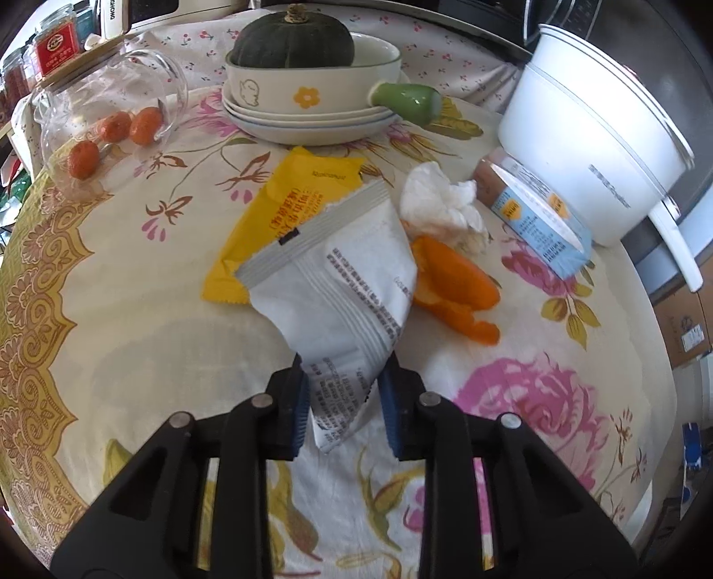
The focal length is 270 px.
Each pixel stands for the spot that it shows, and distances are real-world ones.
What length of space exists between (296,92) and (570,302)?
0.848ft

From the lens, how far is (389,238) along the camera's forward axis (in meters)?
0.102

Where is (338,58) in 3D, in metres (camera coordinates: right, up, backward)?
(-0.005, 0.166, -0.155)

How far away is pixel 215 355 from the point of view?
0.121 m

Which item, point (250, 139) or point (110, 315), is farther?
point (250, 139)

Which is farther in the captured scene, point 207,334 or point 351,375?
point 207,334

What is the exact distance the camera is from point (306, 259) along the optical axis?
0.311ft

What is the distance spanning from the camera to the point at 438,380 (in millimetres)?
129

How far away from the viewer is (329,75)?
5.50 inches

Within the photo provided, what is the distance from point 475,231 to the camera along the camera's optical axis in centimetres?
14.0

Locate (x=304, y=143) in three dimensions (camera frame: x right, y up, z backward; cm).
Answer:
(-3.0, 10.4, -18.9)

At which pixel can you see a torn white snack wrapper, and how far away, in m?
(338, 285), 0.096 m

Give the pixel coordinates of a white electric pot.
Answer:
[592,147]

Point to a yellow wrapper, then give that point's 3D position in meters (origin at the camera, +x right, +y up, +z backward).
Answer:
(276, 209), at (-0.040, 0.042, -0.155)

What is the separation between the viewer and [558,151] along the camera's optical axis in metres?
0.172

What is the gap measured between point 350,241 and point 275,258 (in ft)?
0.090

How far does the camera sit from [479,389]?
0.416 feet

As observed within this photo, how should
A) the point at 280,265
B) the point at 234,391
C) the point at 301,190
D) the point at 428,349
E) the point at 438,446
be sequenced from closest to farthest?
1. the point at 438,446
2. the point at 280,265
3. the point at 234,391
4. the point at 428,349
5. the point at 301,190

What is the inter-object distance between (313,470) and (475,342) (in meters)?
0.108

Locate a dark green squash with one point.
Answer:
(293, 40)

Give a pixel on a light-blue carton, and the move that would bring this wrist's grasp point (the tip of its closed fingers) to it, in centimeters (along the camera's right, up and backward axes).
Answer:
[539, 218], offset (14.8, 8.1, -3.4)

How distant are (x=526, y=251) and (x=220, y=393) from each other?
0.228 metres

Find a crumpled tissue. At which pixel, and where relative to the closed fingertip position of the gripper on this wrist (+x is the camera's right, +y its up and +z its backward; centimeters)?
[439, 205], offset (5.2, 7.6, -1.0)
